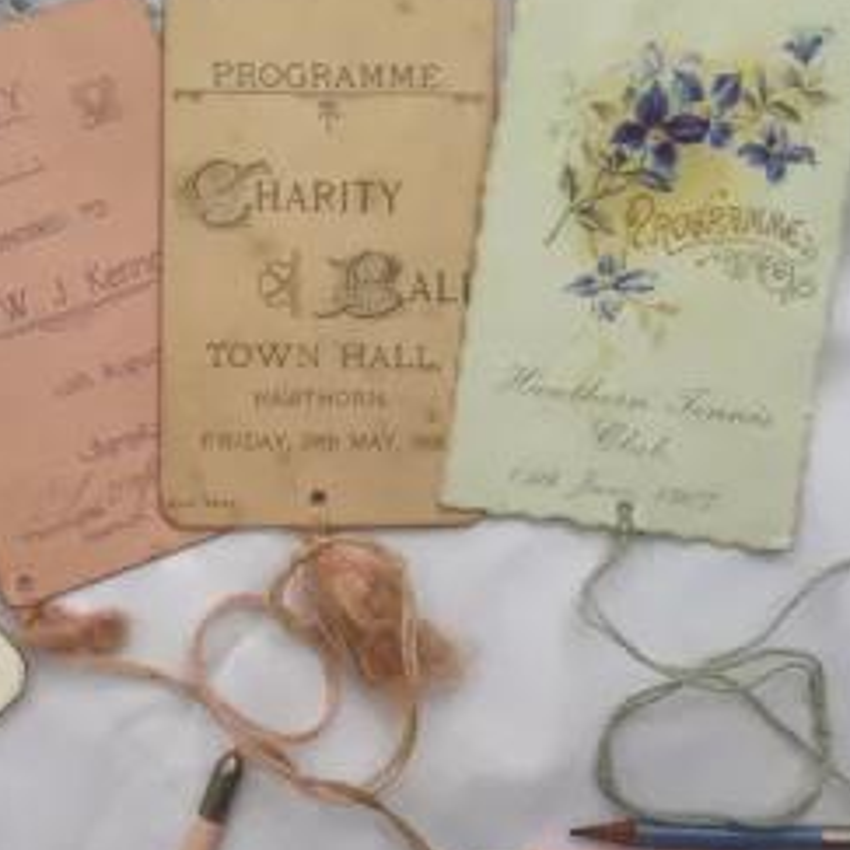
Distance (the vintage dance card at pixel (29, 278), the tassel at pixel (376, 617)) ... 0.090 meters
the floral dance card at pixel (659, 243) depth from viewpoint ... 0.580 meters
the tassel at pixel (376, 617) depth (from camera) ... 0.575 meters
straight-line distance the spot at (547, 543) to the floral dance card at pixel (659, 243) ... 0.059 meters
viewer distance to the vintage dance card at pixel (29, 278) ... 0.585 meters
the spot at (547, 543) z-depth ... 0.584 meters
viewer distance to the spot at (22, 522) ... 0.584 meters
